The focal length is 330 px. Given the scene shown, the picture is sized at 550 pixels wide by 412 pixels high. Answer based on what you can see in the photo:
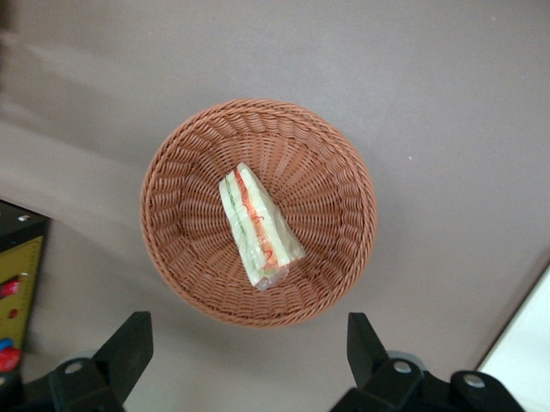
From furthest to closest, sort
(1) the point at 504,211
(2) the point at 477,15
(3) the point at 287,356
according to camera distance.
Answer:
1. (3) the point at 287,356
2. (1) the point at 504,211
3. (2) the point at 477,15

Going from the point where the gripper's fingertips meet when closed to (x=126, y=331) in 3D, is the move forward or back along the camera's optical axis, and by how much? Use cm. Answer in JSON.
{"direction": "back", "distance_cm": 3.7}

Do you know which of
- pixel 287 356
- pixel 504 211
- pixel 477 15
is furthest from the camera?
pixel 287 356

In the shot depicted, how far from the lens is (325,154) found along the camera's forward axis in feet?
1.350

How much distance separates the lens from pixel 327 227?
0.451 m

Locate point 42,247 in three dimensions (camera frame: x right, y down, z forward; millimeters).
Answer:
(-351, 56, 494)

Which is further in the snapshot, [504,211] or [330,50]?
[504,211]

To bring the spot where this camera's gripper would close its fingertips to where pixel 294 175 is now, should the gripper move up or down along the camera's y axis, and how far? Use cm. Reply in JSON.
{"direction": "up", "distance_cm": 9.7}

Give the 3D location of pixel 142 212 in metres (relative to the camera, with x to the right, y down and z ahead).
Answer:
(-0.169, 0.002, 0.415)

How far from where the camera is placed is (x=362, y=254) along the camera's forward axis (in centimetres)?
41.0

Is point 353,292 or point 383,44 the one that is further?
point 353,292

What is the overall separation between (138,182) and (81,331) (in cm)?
27.0

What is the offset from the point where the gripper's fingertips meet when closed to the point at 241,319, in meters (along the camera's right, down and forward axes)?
(-0.036, 0.094, 0.281)

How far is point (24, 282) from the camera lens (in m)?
0.471

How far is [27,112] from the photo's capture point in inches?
17.54

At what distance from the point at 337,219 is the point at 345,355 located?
223 mm

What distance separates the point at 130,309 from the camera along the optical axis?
513mm

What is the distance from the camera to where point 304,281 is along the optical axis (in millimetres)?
466

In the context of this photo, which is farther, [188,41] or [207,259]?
[207,259]

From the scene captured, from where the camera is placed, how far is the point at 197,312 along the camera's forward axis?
50.8 centimetres

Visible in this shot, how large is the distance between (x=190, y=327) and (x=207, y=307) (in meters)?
0.098

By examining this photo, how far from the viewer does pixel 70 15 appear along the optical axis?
41.3cm

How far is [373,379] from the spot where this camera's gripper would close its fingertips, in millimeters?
77

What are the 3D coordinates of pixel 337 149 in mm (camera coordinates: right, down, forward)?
(68, -69, 380)

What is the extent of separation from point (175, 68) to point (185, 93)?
0.033 m

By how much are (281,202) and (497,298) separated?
340 mm

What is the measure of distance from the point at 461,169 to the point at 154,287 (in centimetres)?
46.4
